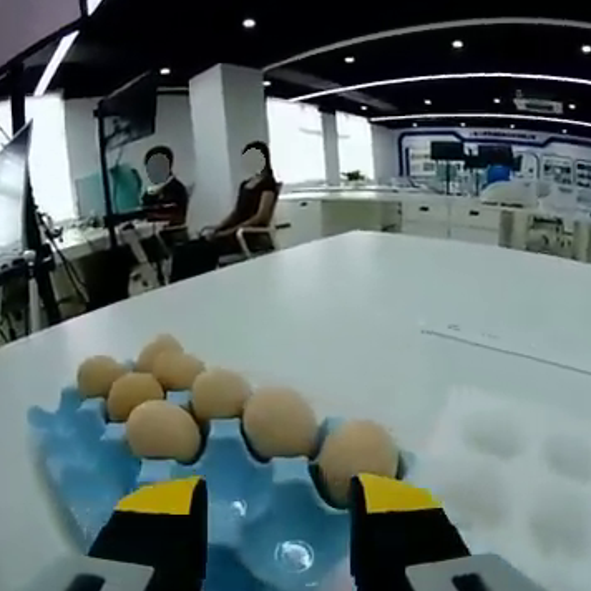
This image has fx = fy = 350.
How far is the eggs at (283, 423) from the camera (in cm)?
19.3
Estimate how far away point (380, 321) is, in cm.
41.5
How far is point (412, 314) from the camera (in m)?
0.42
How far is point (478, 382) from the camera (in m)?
0.27
